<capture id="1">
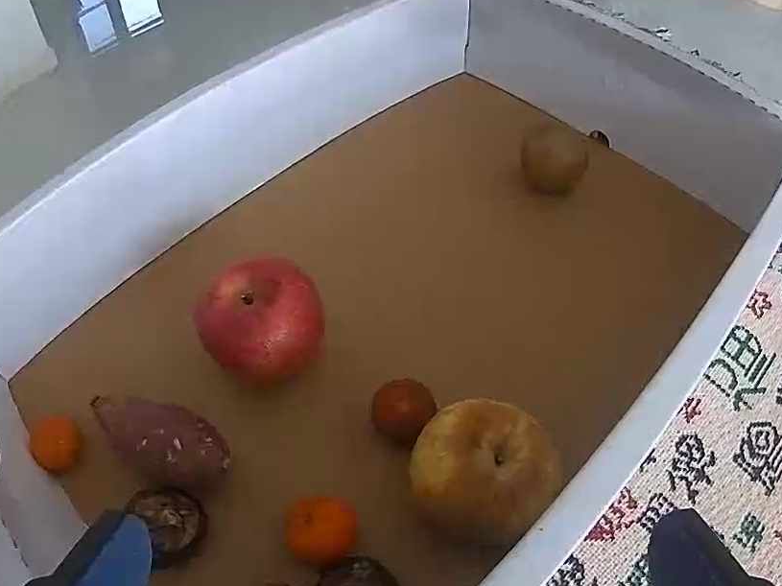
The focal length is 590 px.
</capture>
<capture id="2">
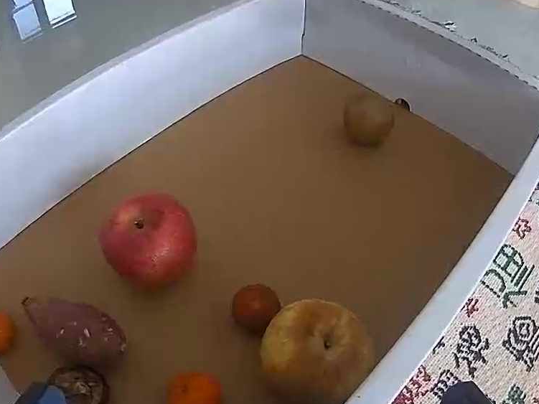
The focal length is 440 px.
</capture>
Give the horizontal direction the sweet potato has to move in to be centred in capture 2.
right
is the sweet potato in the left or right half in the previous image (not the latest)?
left
